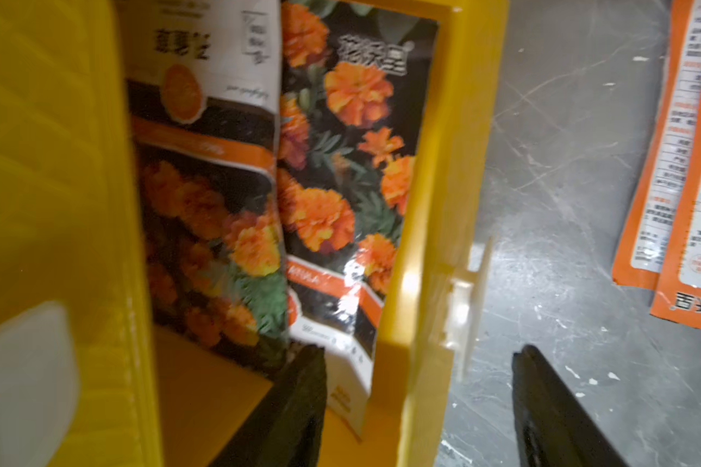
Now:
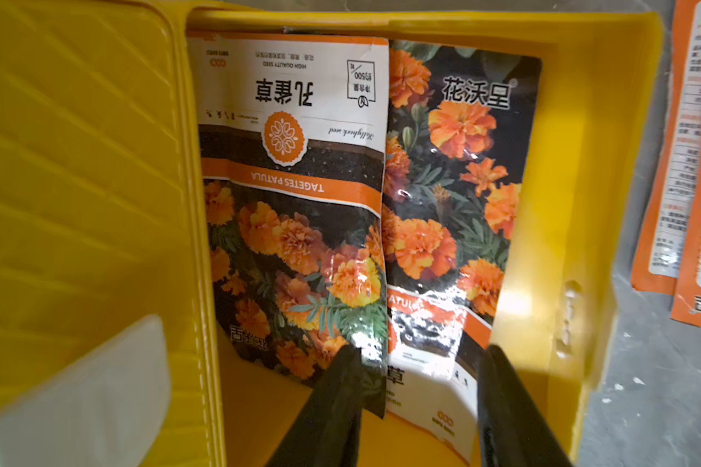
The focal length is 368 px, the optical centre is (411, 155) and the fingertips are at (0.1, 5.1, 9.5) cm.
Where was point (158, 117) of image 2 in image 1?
[64, 60]
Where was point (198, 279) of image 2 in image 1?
[123, 259]
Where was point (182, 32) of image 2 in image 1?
out of view
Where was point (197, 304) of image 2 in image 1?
[122, 289]
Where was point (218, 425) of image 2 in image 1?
[152, 425]
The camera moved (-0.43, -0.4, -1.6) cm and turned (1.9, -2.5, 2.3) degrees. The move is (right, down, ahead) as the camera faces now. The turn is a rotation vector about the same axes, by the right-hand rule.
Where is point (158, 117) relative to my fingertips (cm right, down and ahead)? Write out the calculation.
Match in image 1: (64, 60)
Lens distortion: small
Without the rotation = (64, 60) rotated by (-1.9, 2.5, -2.3) degrees = (92, 89)
Disparity in x = 92 − 158 = -66 px
Pixels from centre = 92 − 411 = -319 px
Depth = (focal length × move right − pixels from centre × move ahead) / disparity = (368 × (-0.43) − (-319) × (-1.6)) / (-66) = (-158.24 − 510.4) / (-66) = -668.64 / (-66) = 10.1 cm
Right of the camera = (x − centre x) × depth / focal length = (158 − 411) × 10.1 / 368 = -6.9 cm
Down from the camera = (y − centre y) × depth / focal length = (117 − 155) × 10.1 / 368 = -1.0 cm
From the fingertips = (right, down, depth) − fingertips = (-6.9, -1.0, 10.1) − (0.1, 5.1, 9.5) = (-7.0, -6.1, 0.6) cm
Would the fingertips close on that exact spot? no
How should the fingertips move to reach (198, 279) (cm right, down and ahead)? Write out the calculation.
Match in image 1: (123, 259)
Lens distortion: small
Without the rotation = (123, 259) rotated by (-1.9, 2.5, -2.3) degrees = (150, 280)
Disparity in x = 150 − 198 = -48 px
Pixels from centre = 150 − 411 = -261 px
Depth = (focal length × move right − pixels from centre × move ahead) / disparity = (368 × (-0.43) − (-261) × (-1.6)) / (-48) = (-158.24 − 417.6) / (-48) = -575.84 / (-48) = 12.0 cm
Right of the camera ≈ -7.0 cm
Down from the camera ≈ 3.8 cm
From the fingertips = (right, down, depth) − fingertips = (-7.0, 3.8, 12.0) − (0.1, 5.1, 9.5) = (-7.1, -1.3, 2.5) cm
Would the fingertips close on that exact spot? no
